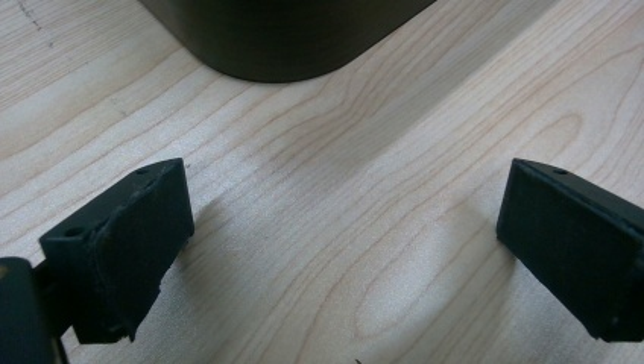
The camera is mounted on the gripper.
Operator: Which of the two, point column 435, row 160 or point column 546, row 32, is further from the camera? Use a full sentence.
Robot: Of the pair point column 435, row 160 and point column 546, row 32, the one farther out is point column 546, row 32.
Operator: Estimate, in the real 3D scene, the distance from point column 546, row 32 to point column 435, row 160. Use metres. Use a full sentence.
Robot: Between point column 546, row 32 and point column 435, row 160, the distance is 0.077 meters.
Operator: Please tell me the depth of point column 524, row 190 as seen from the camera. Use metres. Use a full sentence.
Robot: Looking through the camera, point column 524, row 190 is about 0.077 meters away.
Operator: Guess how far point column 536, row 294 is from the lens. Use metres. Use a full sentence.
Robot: The range from the camera to point column 536, row 294 is 0.090 meters.
